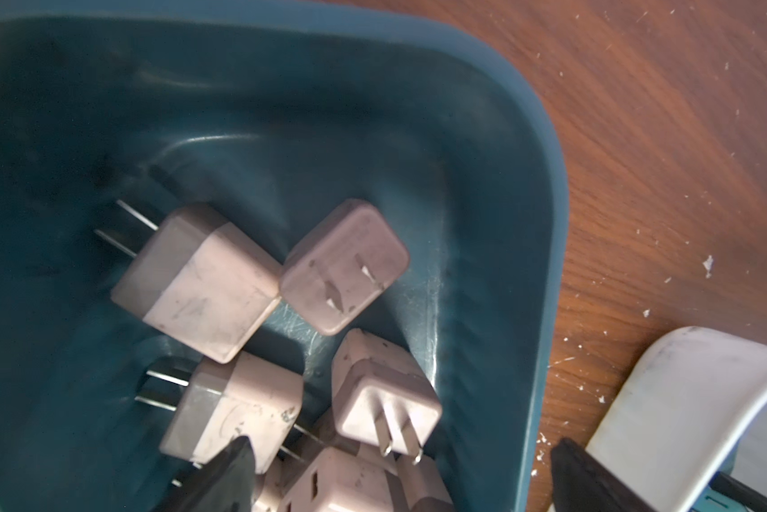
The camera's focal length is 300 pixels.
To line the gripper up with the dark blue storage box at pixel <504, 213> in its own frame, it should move 4 centimeters to the right and 5 centimeters up.
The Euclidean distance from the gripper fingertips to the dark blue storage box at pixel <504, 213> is 8 centimeters.
